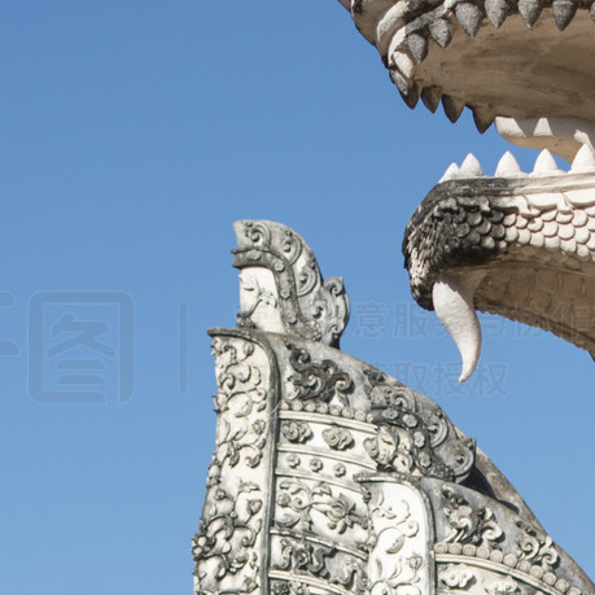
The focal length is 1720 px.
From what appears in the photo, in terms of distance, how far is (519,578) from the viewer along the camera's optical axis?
8.51 meters

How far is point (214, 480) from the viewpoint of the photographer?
1055 centimetres

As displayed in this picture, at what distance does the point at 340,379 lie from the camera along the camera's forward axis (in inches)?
413

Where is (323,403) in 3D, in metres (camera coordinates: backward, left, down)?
(-10.44, -0.16, 0.65)

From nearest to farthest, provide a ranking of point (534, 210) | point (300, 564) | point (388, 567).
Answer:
1. point (534, 210)
2. point (388, 567)
3. point (300, 564)

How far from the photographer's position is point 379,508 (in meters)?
8.71

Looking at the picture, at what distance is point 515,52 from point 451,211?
0.57 m

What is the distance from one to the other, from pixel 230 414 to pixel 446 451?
5.87ft

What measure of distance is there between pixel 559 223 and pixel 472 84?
58cm

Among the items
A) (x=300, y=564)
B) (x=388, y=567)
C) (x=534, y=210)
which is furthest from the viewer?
(x=300, y=564)

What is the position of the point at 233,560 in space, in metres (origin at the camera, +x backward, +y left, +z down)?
(-10.15, 0.38, 1.56)

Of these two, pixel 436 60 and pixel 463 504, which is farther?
pixel 463 504

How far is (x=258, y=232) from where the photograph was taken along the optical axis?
1166cm

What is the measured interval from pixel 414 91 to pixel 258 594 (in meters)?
6.30

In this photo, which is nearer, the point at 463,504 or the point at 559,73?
the point at 559,73

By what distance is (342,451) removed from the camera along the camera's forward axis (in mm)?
10263

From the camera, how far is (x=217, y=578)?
10187 mm

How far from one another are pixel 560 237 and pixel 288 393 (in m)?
6.88

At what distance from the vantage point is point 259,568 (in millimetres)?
10036

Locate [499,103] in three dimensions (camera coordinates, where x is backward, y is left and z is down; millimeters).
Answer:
(-4242, -493, -474)

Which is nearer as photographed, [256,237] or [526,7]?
[526,7]

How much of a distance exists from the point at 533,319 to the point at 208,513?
6.72 meters

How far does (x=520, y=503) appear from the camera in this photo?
935cm
